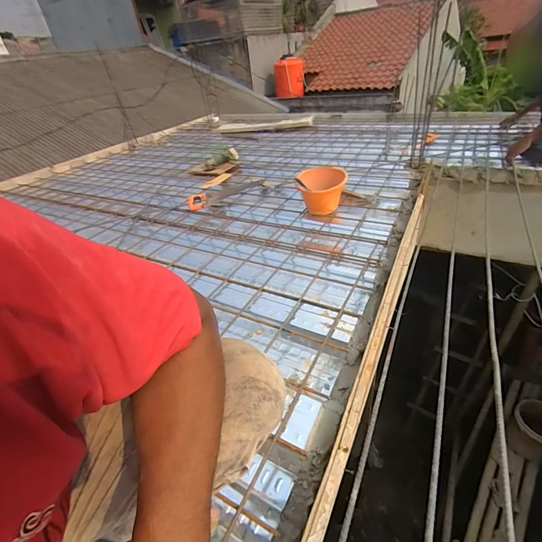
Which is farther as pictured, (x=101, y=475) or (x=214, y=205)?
(x=214, y=205)

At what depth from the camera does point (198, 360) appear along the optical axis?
0.974ft

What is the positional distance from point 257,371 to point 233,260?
106.2 cm

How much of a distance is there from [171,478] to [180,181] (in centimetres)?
227.1

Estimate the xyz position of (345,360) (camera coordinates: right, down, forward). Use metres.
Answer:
(0.217, 0.257, 0.890)

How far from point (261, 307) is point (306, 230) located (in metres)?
0.560

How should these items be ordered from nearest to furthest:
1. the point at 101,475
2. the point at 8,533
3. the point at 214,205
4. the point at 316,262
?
the point at 8,533 → the point at 101,475 → the point at 316,262 → the point at 214,205

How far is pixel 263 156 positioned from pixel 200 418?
2.510m

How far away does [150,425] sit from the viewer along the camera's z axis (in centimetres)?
26.8

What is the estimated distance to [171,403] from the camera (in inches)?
10.77

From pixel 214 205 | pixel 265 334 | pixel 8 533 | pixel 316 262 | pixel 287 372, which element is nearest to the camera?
pixel 8 533

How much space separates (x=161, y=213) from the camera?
185.4 cm

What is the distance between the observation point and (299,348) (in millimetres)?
957

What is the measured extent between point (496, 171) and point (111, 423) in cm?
237.5

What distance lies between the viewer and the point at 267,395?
13.90 inches

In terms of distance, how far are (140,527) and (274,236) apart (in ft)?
4.330

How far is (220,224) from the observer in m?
1.676

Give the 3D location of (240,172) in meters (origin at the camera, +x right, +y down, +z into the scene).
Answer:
(-0.230, -0.738, 2.310)

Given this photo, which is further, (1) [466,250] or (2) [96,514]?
(1) [466,250]

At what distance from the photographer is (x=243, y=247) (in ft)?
4.703

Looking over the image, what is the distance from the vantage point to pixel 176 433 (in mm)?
263

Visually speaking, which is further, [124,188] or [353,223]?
[124,188]

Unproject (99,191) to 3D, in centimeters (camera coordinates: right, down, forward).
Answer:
(-135.5, -62.7, 243.6)
